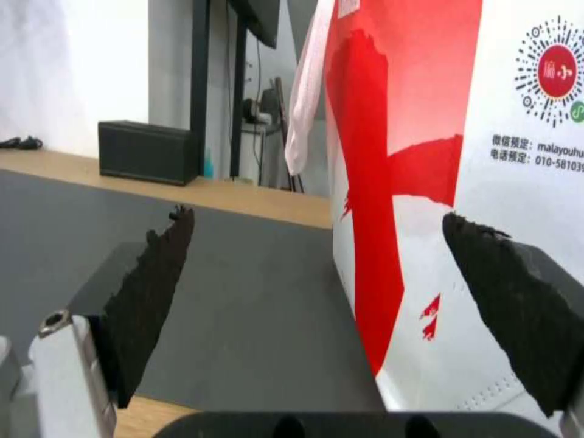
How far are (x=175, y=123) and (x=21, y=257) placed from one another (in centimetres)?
70.3

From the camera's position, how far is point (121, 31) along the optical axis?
2.623 feet

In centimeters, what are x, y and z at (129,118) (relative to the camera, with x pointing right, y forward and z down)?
(-47.2, 84.4, -21.5)

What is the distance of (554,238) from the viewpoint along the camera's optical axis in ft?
0.57

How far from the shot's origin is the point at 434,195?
0.611 feet

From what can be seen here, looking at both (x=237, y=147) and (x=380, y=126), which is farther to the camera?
(x=237, y=147)

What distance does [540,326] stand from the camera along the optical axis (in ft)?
0.28

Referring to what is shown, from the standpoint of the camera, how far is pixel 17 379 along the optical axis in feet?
0.23

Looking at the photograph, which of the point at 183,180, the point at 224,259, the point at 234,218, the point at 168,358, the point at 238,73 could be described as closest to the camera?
the point at 168,358

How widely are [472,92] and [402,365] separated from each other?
14.3cm

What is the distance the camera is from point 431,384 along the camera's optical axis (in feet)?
0.66

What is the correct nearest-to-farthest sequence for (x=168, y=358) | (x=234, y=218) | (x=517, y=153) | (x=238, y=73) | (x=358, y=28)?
(x=517, y=153)
(x=358, y=28)
(x=168, y=358)
(x=234, y=218)
(x=238, y=73)

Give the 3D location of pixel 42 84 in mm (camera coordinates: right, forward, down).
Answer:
(-718, 835, -286)

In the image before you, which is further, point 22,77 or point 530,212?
point 22,77

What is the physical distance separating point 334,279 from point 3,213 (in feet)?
1.67

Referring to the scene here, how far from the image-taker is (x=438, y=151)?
18.2 centimetres

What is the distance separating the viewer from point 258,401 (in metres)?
0.24

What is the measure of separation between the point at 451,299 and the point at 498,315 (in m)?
0.10

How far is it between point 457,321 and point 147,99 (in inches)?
34.65

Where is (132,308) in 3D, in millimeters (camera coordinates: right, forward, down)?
(-48, 87, 20)

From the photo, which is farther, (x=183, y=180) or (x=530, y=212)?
(x=183, y=180)

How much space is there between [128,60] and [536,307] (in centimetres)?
96.5

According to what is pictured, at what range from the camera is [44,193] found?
54.4 centimetres
